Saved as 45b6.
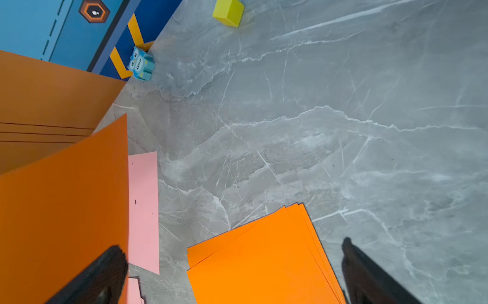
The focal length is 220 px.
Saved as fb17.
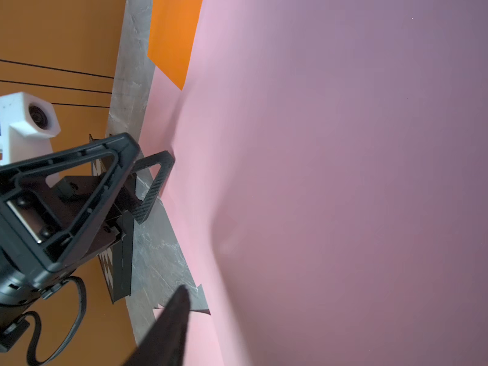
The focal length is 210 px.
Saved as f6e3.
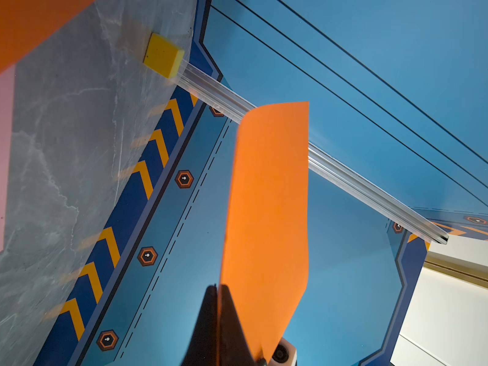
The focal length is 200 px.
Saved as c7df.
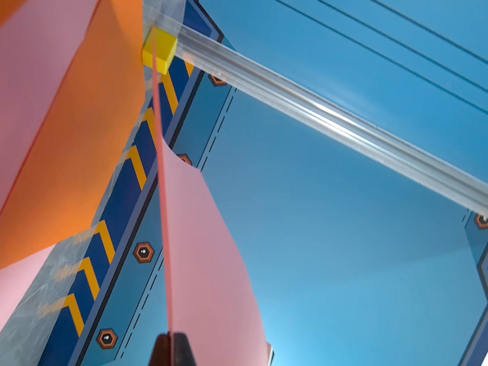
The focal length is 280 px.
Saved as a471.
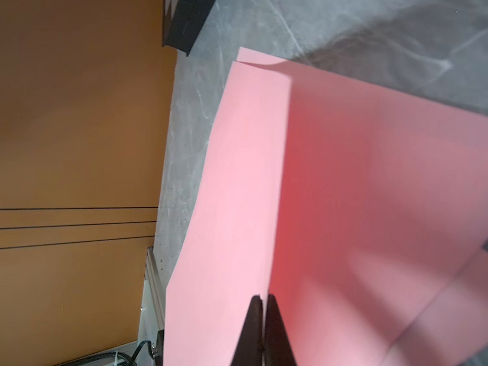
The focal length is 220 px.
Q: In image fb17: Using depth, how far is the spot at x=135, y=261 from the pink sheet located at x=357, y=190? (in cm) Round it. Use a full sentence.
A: The spot at x=135, y=261 and the pink sheet located at x=357, y=190 are 43 cm apart.
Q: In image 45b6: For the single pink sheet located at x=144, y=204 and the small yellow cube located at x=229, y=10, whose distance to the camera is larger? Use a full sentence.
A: Checking the single pink sheet located at x=144, y=204 against the small yellow cube located at x=229, y=10, the farther from the camera turns out to be the single pink sheet.
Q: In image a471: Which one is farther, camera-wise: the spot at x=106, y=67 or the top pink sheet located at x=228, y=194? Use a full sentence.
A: Seen from the camera, of the spot at x=106, y=67 and the top pink sheet located at x=228, y=194 the further one is the spot at x=106, y=67.
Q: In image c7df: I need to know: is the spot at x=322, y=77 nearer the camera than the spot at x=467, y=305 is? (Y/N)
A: Y
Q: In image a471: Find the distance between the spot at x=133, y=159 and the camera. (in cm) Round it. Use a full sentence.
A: From where the picture was taken, the spot at x=133, y=159 is about 49 cm away.
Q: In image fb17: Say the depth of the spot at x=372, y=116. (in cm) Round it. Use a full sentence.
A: Looking through the camera, the spot at x=372, y=116 is about 9 cm away.
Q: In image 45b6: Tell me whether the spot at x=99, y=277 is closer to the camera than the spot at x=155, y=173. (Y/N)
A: Y
